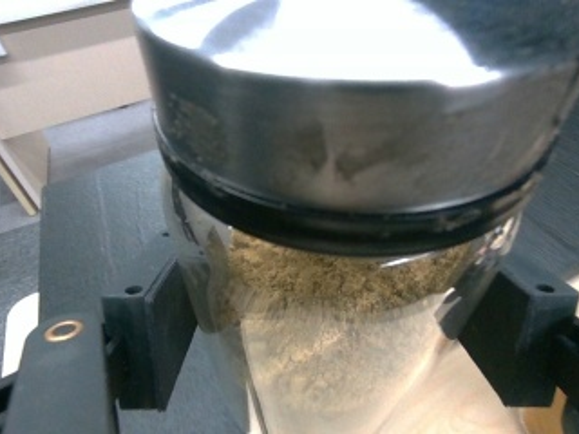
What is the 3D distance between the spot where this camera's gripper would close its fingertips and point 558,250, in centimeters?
46.1

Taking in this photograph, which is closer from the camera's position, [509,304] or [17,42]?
[509,304]

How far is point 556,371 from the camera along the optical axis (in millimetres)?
76

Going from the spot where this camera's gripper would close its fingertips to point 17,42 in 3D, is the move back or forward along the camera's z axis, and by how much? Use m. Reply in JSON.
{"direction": "forward", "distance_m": 1.644}

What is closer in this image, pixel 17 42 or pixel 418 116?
pixel 418 116

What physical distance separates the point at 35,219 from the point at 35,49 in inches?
33.11

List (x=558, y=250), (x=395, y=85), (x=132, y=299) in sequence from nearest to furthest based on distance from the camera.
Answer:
(x=395, y=85)
(x=132, y=299)
(x=558, y=250)

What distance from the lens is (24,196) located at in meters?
2.128

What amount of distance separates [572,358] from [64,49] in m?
2.249

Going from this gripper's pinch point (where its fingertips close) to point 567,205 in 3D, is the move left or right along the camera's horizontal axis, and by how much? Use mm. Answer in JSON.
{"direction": "right", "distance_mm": 355}

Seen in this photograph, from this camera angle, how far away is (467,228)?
57 mm

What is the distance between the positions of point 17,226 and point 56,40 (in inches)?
37.76

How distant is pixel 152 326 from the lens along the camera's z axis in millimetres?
75

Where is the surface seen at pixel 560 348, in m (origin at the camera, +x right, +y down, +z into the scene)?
(0.052, 0.025, 0.075)

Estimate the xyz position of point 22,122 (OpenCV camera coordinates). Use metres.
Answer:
(-1.338, -0.476, 1.954)

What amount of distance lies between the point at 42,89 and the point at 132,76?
42.8 cm

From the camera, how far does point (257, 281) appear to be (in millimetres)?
63

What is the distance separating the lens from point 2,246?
1.888 meters

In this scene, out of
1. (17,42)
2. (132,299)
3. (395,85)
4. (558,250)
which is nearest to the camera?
(395,85)

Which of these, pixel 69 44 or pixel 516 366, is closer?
pixel 516 366

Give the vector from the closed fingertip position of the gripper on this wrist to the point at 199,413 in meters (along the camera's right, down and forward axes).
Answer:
(-0.093, 0.175, 0.250)

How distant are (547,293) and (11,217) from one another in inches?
99.65

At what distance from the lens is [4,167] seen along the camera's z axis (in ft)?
6.617

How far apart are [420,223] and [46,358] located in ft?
0.203

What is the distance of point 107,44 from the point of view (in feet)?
6.253

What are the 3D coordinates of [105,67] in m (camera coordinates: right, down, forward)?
(-0.923, -0.751, 1.965)

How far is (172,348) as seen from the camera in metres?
0.083
